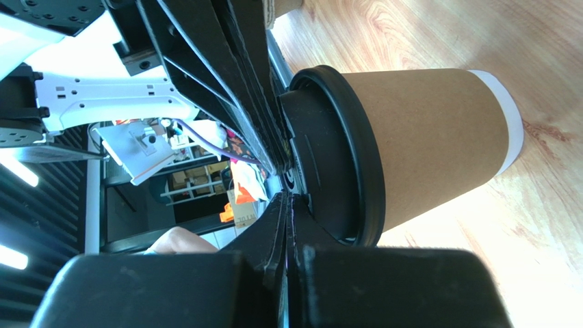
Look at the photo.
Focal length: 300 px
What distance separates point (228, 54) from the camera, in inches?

4.8 inches

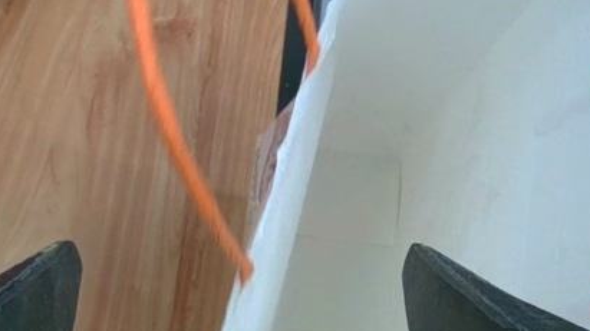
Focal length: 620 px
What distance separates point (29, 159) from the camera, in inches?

18.4 inches

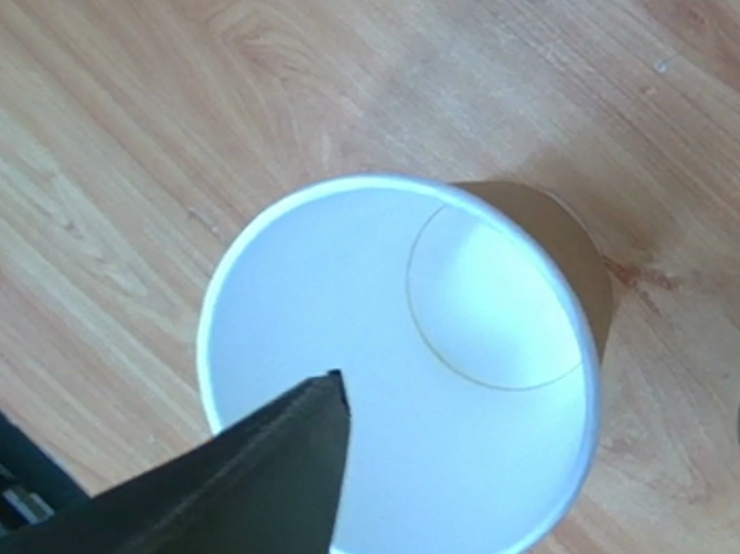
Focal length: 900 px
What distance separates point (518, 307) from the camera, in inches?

10.5 inches

